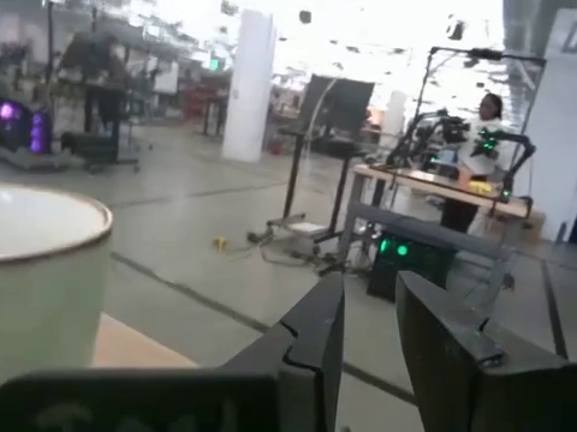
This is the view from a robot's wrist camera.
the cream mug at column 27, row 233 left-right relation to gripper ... Left.
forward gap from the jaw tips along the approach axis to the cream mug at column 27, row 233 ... 2.7 inches.
